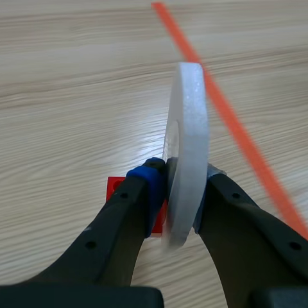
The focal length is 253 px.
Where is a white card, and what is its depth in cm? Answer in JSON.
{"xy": [187, 141], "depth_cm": 10.7}
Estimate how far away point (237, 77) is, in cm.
32.0
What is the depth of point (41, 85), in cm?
27.0
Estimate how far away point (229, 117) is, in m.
0.28
